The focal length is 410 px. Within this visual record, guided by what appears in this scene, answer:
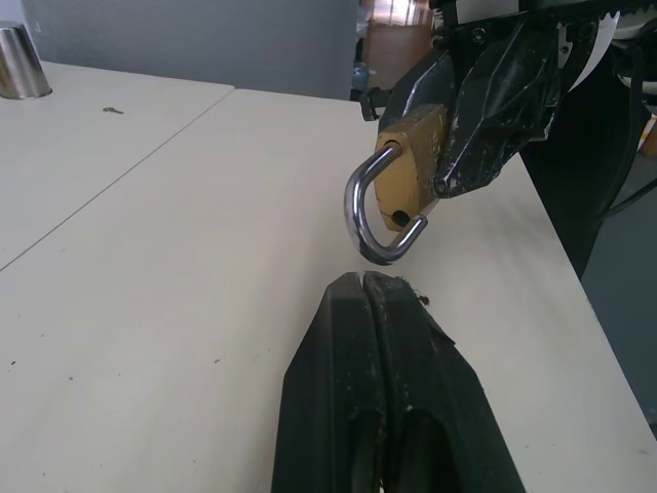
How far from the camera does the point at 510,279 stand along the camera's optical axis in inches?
11.18

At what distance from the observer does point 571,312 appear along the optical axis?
0.862 feet

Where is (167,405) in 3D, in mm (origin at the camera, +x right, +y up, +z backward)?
(-75, -74, -189)

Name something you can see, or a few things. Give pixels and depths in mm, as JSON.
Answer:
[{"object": "small gold-coloured brass padlock", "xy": [411, 175], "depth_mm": 104}]

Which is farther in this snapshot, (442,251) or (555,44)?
(442,251)

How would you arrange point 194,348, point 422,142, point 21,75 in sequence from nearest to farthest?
point 422,142
point 194,348
point 21,75

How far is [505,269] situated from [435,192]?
210mm

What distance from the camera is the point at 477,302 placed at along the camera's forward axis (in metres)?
0.263

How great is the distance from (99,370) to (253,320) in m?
0.081

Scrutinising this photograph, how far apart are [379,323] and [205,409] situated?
0.150m

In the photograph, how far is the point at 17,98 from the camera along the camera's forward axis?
18.80 inches

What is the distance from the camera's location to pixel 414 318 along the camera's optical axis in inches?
2.83

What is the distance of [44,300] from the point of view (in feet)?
0.766

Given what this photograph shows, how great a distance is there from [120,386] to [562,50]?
22.8 centimetres

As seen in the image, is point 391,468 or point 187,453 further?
point 187,453

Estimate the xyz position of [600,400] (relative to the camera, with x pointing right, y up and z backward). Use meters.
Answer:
(0.145, -0.081, -0.213)

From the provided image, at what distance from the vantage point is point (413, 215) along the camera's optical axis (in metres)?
0.109

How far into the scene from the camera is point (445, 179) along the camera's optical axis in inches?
4.10
